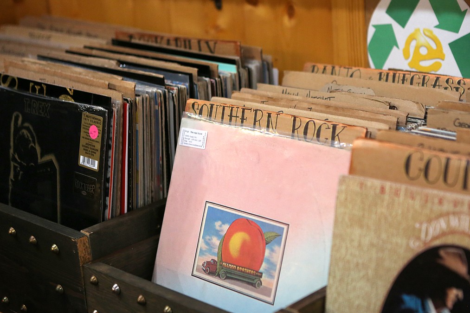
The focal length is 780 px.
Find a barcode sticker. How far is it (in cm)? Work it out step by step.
Pixel: (90, 140)
Edges: (89, 169), (92, 114)
Size in the image = √((92 − 89)² + (169 − 114)²) = 55 px
True size ≈ 10.3 cm
Depth = focal length × true size / size in the image = 780 × 10.3 / 55 = 146.1 cm
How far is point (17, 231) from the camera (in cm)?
147.6
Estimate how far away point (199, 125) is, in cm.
143.9
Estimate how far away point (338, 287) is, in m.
1.156
